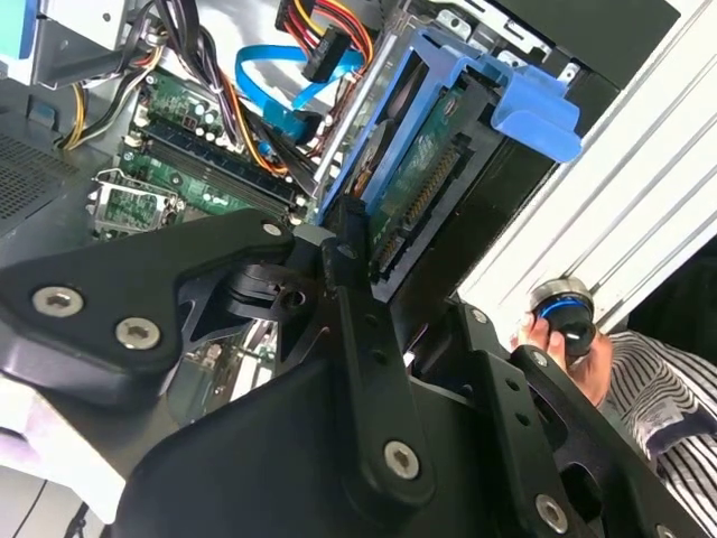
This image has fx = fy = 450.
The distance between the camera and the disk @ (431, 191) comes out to 11.1 centimeters.
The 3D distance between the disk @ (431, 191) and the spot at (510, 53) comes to 14.1 centimeters.
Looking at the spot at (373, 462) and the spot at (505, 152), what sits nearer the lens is the spot at (373, 462).
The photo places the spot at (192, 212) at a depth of 41.2 centimeters.
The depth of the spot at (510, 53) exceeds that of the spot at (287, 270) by 10.6 centimeters.
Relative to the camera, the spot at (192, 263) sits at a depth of 8.5 centimeters.
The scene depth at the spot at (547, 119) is 9.5 centimeters.
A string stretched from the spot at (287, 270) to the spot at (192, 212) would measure 33.9 centimeters.
